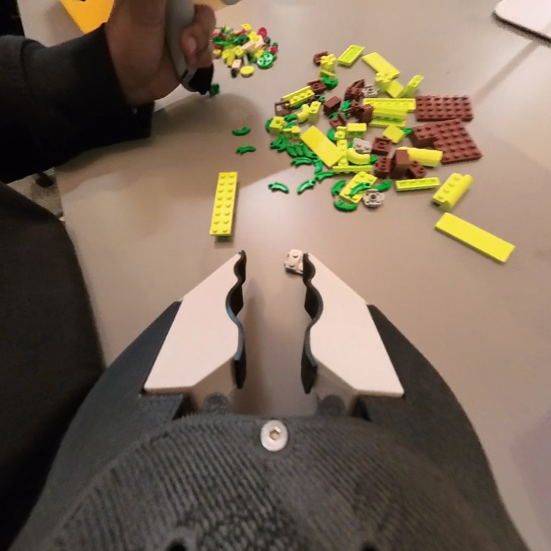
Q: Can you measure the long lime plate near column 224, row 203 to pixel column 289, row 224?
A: 57 millimeters
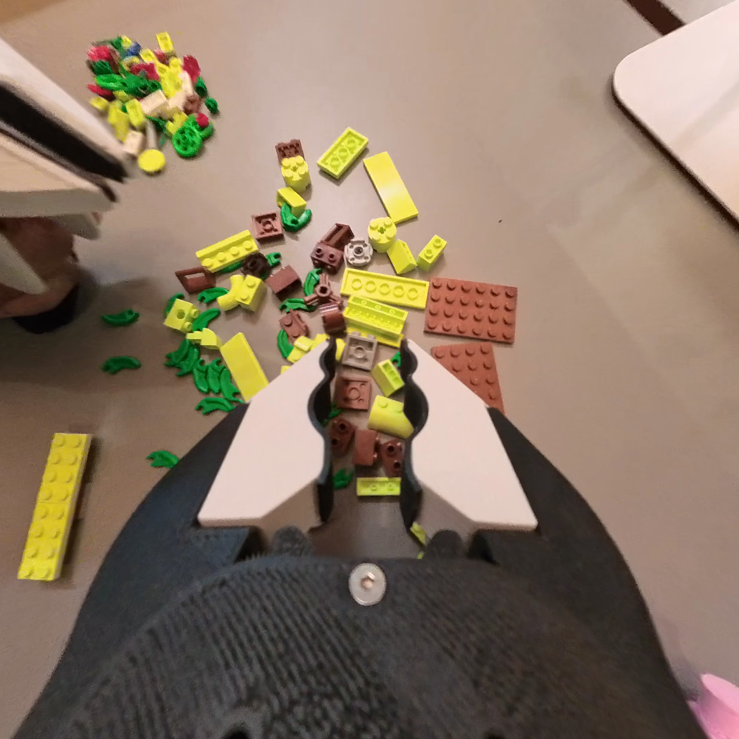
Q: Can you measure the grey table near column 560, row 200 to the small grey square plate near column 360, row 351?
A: 152 millimeters
